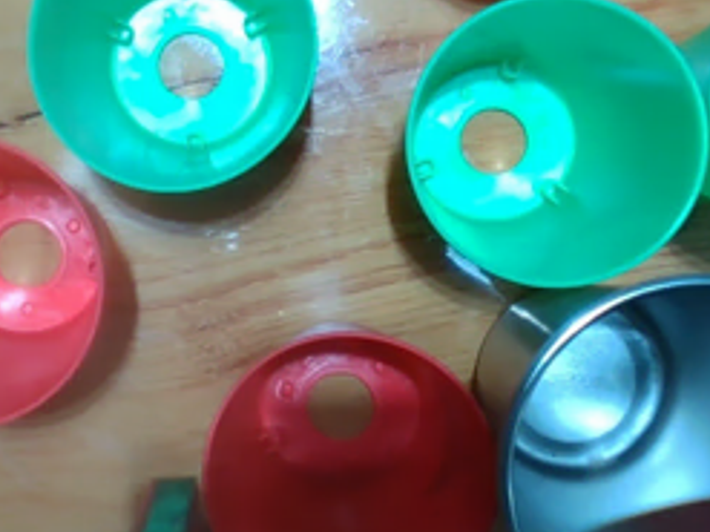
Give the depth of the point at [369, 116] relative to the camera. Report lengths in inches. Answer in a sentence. Along the camera's viewing axis, the point at [369, 116] is 16.7 inches out.
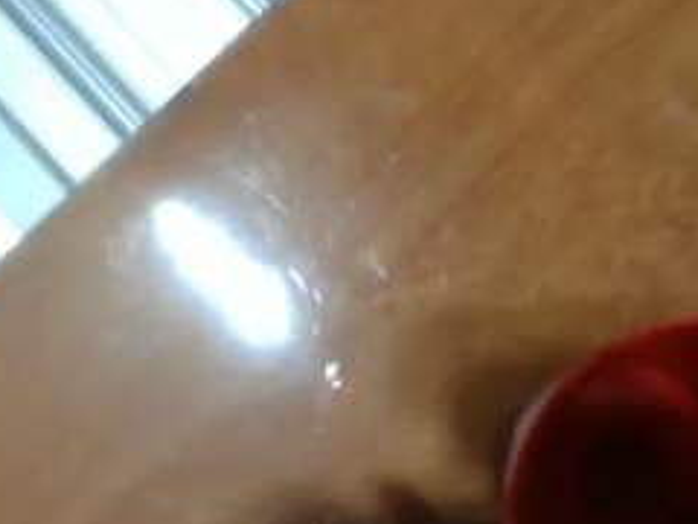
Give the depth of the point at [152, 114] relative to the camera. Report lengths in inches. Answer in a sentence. Along the camera's viewing axis, the point at [152, 114] is 12.8 inches out.
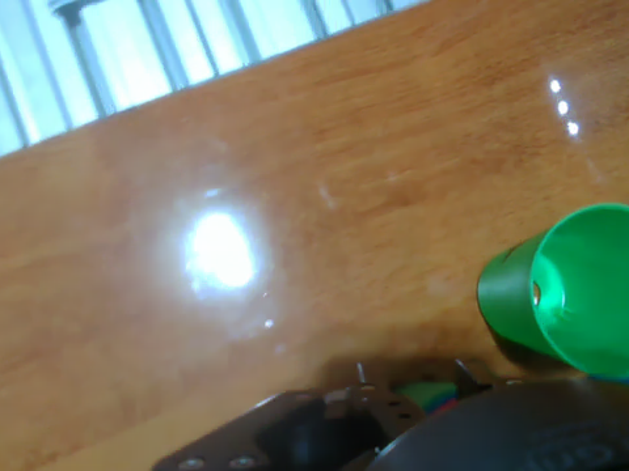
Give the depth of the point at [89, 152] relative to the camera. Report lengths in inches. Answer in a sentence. Along the camera's viewing axis, the point at [89, 152] is 13.6 inches out.
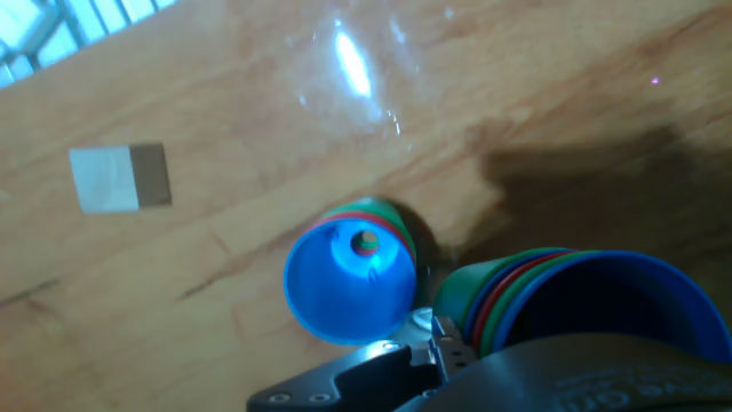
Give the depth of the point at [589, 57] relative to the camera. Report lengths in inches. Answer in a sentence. Along the camera's viewing axis, the point at [589, 57] is 15.5 inches out.
